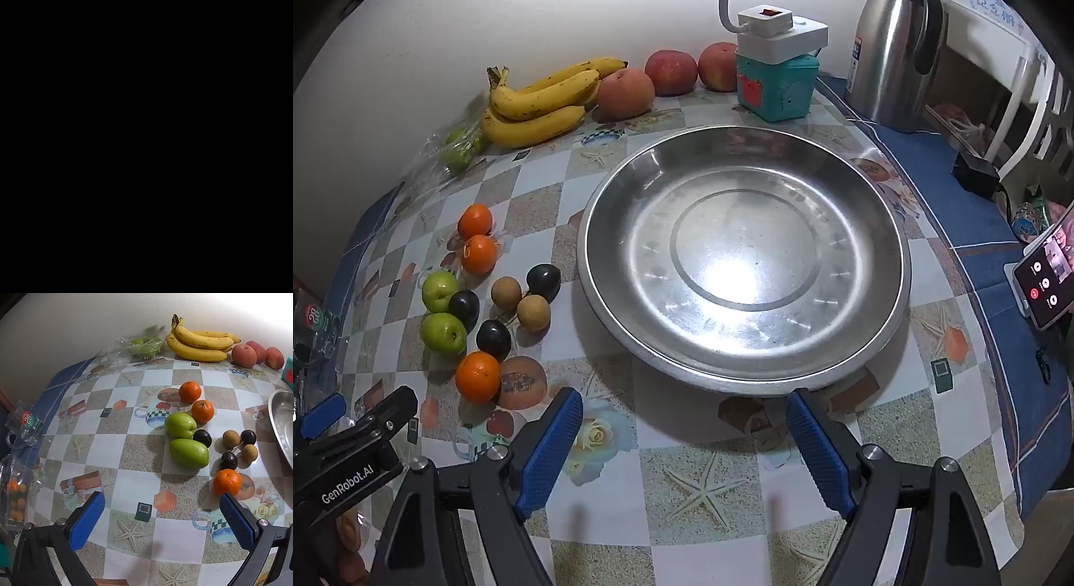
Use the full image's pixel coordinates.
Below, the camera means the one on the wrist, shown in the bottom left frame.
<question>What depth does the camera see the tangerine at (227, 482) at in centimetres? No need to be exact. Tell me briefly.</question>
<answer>Looks like 13 cm.</answer>
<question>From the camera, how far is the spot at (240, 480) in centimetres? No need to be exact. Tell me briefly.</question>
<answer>Looks like 14 cm.</answer>
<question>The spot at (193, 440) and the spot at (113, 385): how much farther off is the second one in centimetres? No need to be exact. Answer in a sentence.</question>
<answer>The spot at (113, 385) is farther by 15 cm.</answer>
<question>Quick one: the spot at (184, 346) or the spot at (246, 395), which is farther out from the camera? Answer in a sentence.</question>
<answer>The more distant is the spot at (184, 346).</answer>
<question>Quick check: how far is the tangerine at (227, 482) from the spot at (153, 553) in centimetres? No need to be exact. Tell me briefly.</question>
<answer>Best guess: 13 cm.</answer>
